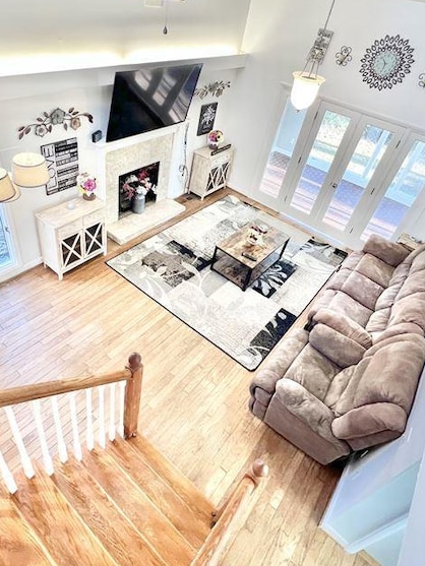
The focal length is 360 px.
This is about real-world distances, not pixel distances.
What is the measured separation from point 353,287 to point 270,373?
1.90 metres

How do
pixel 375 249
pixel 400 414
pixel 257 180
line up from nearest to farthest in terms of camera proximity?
pixel 400 414
pixel 375 249
pixel 257 180

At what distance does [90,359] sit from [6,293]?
4.55 feet

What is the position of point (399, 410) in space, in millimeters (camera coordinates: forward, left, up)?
(2676, -1262, -849)

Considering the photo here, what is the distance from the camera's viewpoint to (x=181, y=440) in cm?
335

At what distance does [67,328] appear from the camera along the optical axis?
3967 millimetres

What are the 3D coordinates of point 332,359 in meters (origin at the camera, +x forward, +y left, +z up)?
(3.73, -1.16, -0.72)

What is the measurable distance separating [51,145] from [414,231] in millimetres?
5010

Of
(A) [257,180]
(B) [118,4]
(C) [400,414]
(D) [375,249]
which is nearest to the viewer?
(C) [400,414]

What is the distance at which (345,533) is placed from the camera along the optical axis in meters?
2.94

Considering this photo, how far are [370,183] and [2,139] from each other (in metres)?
4.89

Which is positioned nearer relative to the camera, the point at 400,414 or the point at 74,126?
the point at 400,414

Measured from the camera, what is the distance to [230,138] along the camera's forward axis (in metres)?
6.49

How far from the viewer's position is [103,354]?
3825 mm

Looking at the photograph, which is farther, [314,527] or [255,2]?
[255,2]

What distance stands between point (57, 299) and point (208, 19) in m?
4.25

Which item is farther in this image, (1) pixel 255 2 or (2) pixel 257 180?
(2) pixel 257 180

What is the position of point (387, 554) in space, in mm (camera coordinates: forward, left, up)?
(2799, -1200, -1861)

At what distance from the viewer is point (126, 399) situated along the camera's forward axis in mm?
2560

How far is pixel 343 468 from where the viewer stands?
3.41 metres

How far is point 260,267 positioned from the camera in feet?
17.2

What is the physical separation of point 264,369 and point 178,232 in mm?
2889

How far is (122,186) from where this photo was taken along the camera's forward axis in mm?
5197
